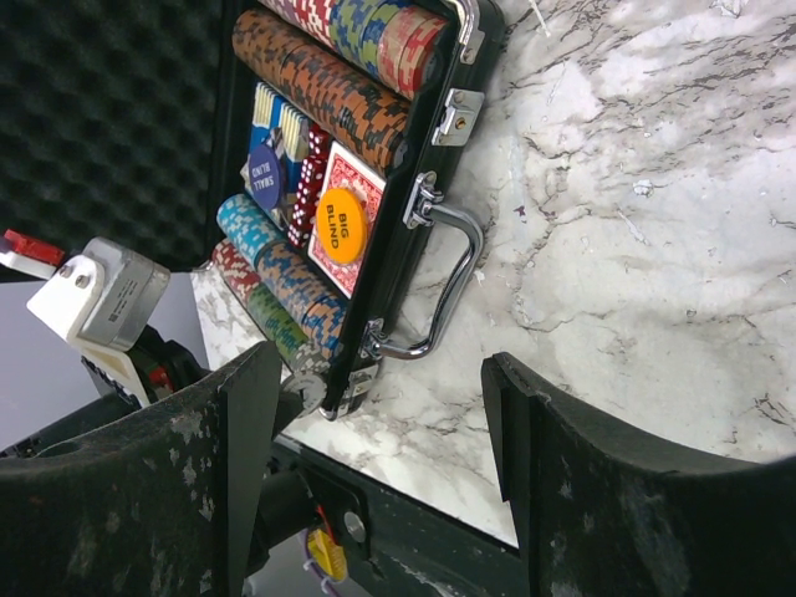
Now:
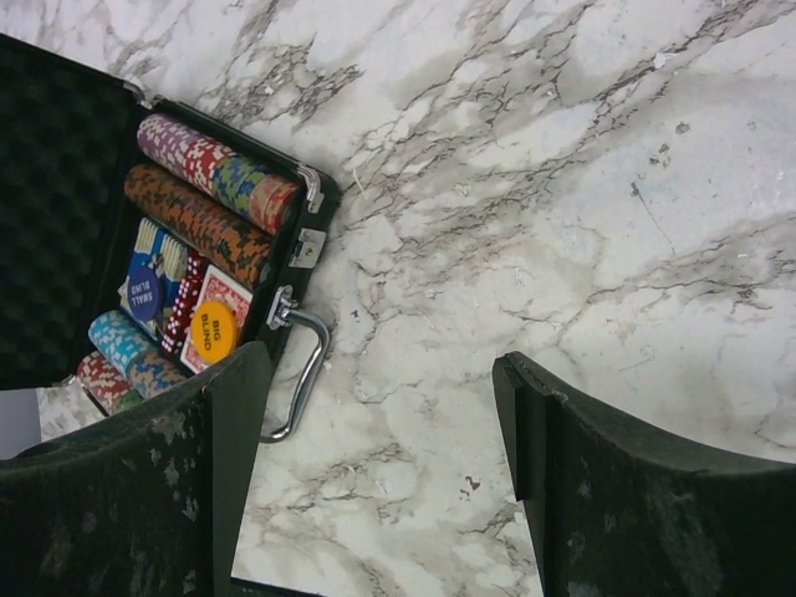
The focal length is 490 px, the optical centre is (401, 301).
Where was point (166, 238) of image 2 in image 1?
[283, 107]
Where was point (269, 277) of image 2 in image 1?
[406, 160]
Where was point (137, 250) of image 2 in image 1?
[255, 123]
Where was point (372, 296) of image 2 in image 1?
[547, 188]
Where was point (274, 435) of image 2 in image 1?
[411, 351]
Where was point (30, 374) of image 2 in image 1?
[171, 259]
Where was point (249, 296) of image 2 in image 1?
[381, 184]
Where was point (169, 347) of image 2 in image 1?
[296, 239]
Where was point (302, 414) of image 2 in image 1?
[446, 330]
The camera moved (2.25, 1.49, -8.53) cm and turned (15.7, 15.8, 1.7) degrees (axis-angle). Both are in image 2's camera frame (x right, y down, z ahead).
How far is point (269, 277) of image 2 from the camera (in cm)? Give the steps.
Match in image 1: (406, 160)
Lens distortion: small
With the camera's turn undone = (406, 160) rotated by (-15.7, -15.8, -1.7) degrees = (267, 298)
Parallax in y = 298 - 277 = 21 px
Pixels from centre = 298 - 301 = -3 px
Depth = (focal length · move down - pixels from centre · move ahead) / parallax = (490 · 1.49 - (-3) · (-8.53)) / 21 = (730.1 - 25.59) / 21 = 704.51 / 21 = 33.5 cm
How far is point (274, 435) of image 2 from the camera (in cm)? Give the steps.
Match in image 1: (411, 351)
Lens distortion: small
With the camera's turn undone = (411, 351) rotated by (-15.7, -15.8, -1.7) degrees = (272, 501)
Parallax in y = 501 - 435 = 66 px
Pixels from centre = 501 - 301 = 200 px
Depth = (focal length · move down - pixels from centre · move ahead) / parallax = (490 · 1.49 - 200 · (-8.53)) / 66 = (730.1 - (-1706)) / 66 = 2436.1 / 66 = 36.9 cm
